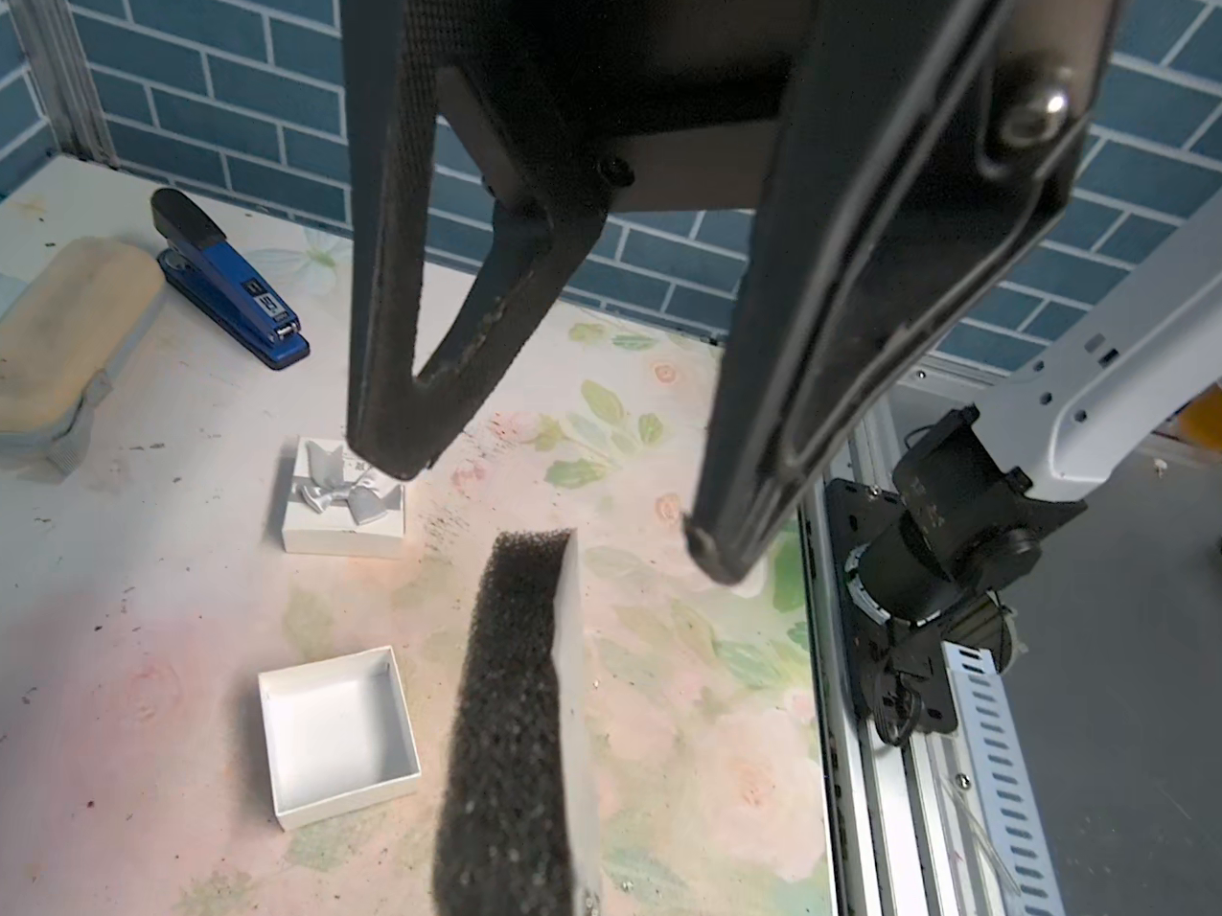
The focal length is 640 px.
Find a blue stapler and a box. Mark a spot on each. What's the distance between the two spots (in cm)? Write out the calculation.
Blue stapler: pixel (205, 269), depth ≈ 48.8 cm
Box: pixel (334, 708), depth ≈ 36.6 cm
Difference across the image ≈ 31.3 cm
Depth difference = 48.8 − 36.6 = 12.2 cm
Distance = √(difference across the image² + depth difference²) = √(31.3² + 12.2²) = 33.6 cm
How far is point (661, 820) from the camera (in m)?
0.370
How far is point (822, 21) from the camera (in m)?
0.066
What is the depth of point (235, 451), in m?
0.447
